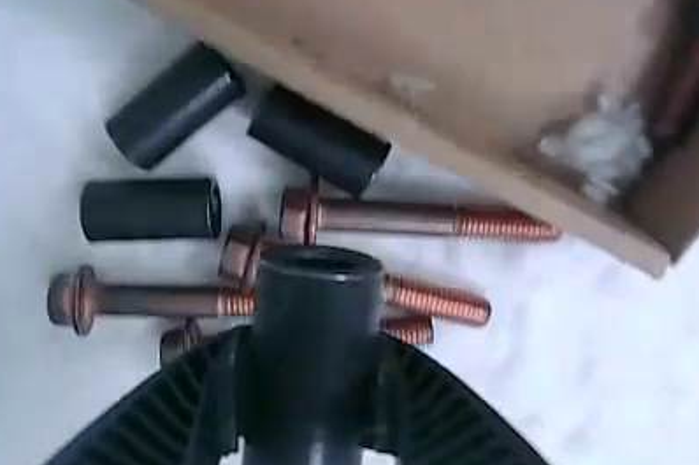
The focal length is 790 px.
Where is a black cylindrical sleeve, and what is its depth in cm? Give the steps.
Location: (311, 409)
Edge pixels: (254, 366), (371, 382)
Apparent span = sqrt((371 - 254)^2 + (382 - 366)^2) = 118 px
Physical span ≈ 1.9 cm
Depth = focal length * physical span / apparent span = 790 * 1.9 / 118 = 12.7 cm
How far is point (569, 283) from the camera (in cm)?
22.1
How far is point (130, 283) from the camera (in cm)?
22.4
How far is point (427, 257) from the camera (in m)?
0.22
